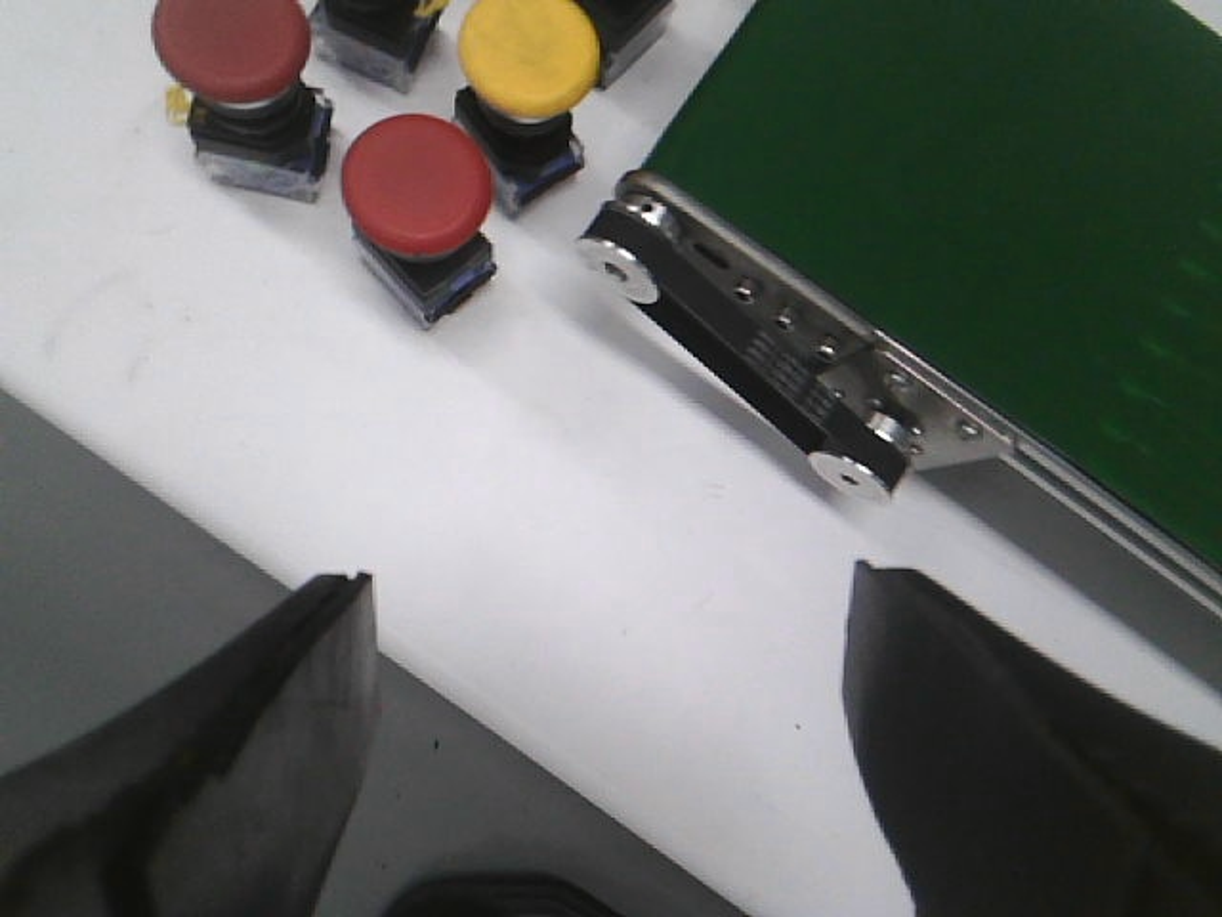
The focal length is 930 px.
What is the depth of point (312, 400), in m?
0.301
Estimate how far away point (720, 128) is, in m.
0.265
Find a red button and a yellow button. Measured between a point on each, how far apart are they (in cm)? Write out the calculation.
Red button: at (417, 180), depth ≈ 24.5 cm
Yellow button: at (527, 52), depth ≈ 25.7 cm
Difference in the image plane ≈ 4.7 cm
Depth difference = 25.7 - 24.5 = 1.2 cm
Straight-line distance = √(difference in the image plane² + depth difference²) = √(4.7² + 1.2²) = 4.9 cm
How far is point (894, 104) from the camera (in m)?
0.275
